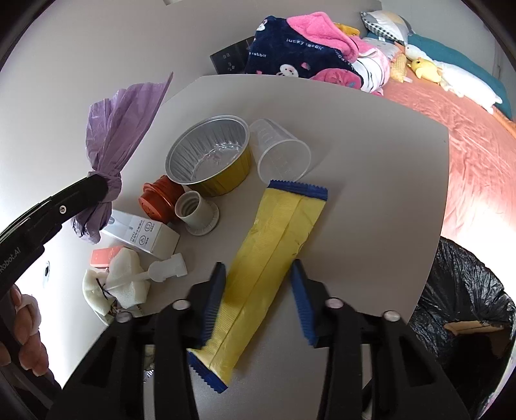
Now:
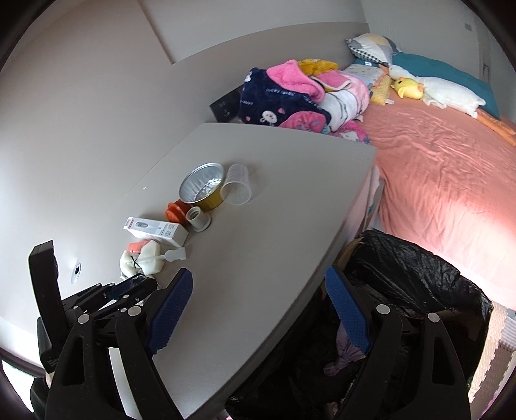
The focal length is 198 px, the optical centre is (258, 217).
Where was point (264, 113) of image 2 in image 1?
[283, 67]
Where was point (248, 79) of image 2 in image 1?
[262, 28]
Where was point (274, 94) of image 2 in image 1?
[297, 46]
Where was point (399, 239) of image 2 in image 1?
[461, 248]
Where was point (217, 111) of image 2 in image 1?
[219, 63]
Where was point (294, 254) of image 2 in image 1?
[381, 289]
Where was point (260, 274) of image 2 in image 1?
hidden
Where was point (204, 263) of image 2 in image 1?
hidden
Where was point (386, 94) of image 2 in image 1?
[403, 72]
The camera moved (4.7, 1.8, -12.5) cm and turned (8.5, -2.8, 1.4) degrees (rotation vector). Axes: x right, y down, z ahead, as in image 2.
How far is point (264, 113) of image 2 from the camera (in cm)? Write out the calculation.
Same point in image 1: (283, 67)
Lens distortion: too large to triangulate
Depth ≈ 50.6 cm
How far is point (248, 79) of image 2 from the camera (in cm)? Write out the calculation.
Same point in image 1: (262, 28)
Lens distortion: too large to triangulate
Depth ≈ 49.8 cm
